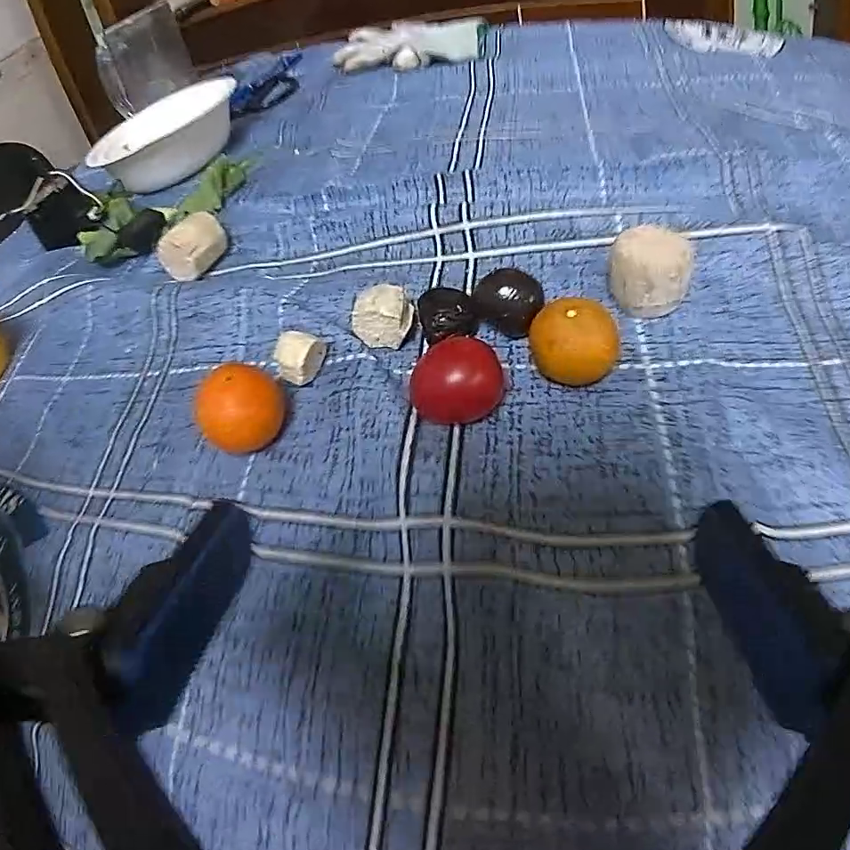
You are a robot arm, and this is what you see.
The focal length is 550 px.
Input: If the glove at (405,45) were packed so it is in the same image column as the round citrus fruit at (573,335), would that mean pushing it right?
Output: yes
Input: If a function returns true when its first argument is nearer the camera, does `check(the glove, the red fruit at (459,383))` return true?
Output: no
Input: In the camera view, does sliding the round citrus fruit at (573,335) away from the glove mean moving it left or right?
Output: right
